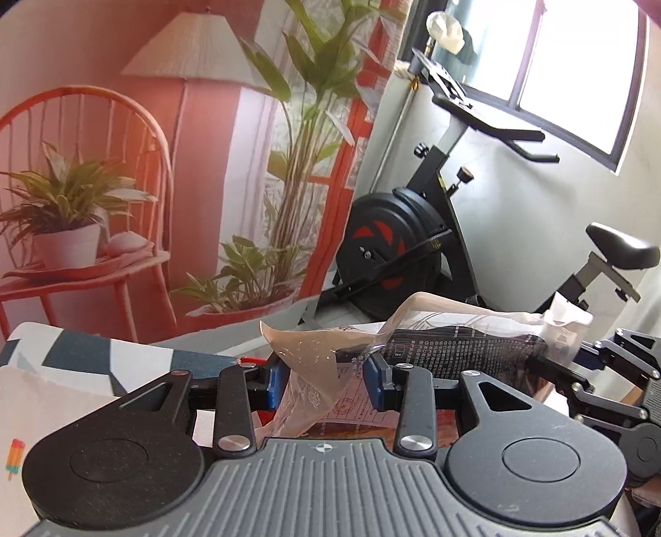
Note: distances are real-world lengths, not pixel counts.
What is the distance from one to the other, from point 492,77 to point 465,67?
0.147 m

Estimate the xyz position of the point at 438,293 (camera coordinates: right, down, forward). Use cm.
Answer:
(39.3, 5.0, 102.2)

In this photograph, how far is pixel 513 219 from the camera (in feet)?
3.218

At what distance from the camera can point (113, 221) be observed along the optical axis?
470 mm

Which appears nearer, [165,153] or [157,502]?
[157,502]

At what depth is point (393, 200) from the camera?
103.9 cm

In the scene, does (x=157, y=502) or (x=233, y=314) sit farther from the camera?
(x=233, y=314)

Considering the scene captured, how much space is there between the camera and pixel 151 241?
55.4 centimetres

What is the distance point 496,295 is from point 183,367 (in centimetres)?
111.8

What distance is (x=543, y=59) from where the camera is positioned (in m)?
0.791

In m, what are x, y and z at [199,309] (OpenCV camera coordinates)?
(-0.313, 0.075, 0.729)

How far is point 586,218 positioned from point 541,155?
26.8cm

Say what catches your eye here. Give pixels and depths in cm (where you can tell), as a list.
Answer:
- patterned cushion (83, 355): 30.9 cm
- exercise bike (413, 240): 101.0 cm
- clear plastic bag (455, 347)

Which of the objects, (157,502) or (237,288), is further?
(237,288)

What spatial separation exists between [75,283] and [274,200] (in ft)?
1.572

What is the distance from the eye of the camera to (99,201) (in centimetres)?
43.0

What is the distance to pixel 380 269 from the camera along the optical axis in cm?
111.8

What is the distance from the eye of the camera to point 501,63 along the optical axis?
938 mm
